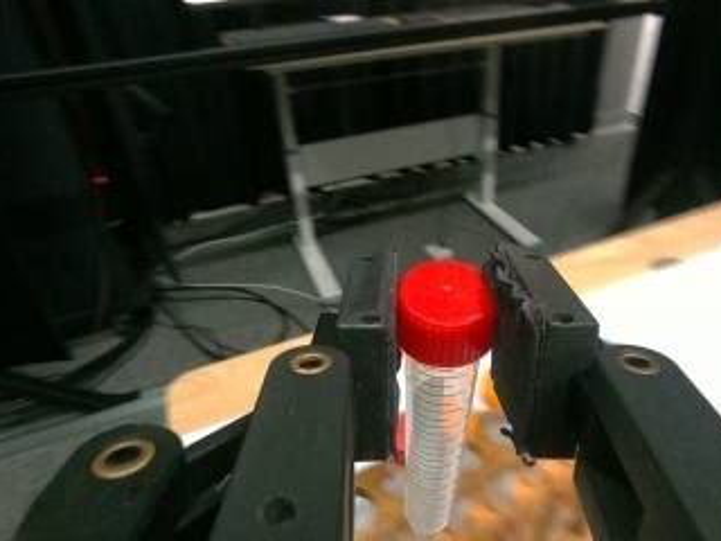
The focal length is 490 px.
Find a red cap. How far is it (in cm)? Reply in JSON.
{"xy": [447, 318], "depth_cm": 8.1}
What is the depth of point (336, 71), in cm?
180.7
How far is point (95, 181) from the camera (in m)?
1.209
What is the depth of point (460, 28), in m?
1.113
